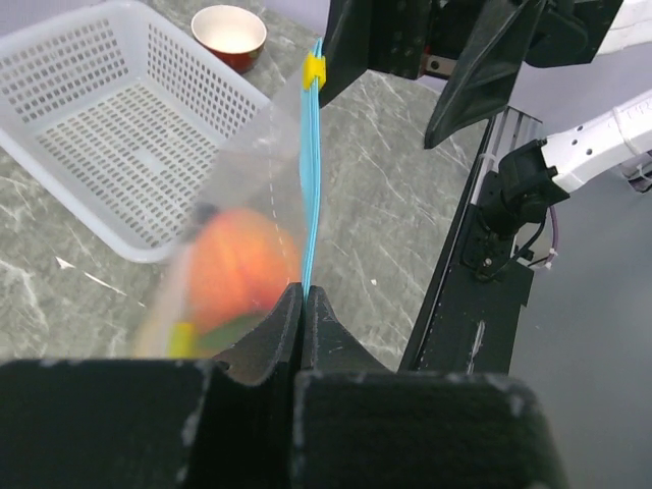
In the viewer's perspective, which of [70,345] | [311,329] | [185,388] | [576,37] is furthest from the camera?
[70,345]

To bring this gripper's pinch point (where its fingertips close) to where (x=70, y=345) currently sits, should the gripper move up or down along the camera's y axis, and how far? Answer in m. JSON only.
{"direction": "down", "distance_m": 0.091}

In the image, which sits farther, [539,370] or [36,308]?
[539,370]

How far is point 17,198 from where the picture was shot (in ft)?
1.625

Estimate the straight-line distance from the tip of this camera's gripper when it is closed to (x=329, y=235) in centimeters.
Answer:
41.6

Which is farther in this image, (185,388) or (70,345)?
(70,345)

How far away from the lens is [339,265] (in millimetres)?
546

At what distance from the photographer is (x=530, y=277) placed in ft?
1.956

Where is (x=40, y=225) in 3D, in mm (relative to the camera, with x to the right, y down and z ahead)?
(-350, -26, 486)

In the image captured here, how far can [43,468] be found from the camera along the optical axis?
28 mm

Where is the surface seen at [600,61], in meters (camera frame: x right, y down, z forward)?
(0.456, -0.307, 0.652)

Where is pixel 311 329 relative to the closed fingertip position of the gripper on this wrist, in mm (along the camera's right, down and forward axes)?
(3, 3, -49)

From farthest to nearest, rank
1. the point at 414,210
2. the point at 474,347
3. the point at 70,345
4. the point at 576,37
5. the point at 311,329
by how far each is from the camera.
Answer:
the point at 414,210
the point at 474,347
the point at 70,345
the point at 576,37
the point at 311,329

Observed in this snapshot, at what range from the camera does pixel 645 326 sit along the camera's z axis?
0.599m

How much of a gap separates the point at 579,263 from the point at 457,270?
0.220m

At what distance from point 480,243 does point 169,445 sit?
620mm

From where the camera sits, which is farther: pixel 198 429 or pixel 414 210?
pixel 414 210

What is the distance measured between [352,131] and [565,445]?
53.6 cm

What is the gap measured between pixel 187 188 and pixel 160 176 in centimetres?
4.1

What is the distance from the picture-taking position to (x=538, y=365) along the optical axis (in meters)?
0.534

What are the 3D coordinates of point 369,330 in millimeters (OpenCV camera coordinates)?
(57, 107, 512)

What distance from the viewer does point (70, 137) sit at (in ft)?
1.785

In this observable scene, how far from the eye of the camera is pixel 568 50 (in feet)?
0.994

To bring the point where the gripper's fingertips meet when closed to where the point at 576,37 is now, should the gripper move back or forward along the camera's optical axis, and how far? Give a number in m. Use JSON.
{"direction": "forward", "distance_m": 0.144}

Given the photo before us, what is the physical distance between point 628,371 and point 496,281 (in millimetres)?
218

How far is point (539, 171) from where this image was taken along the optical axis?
19.52 inches

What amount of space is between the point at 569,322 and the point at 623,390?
10.9 centimetres
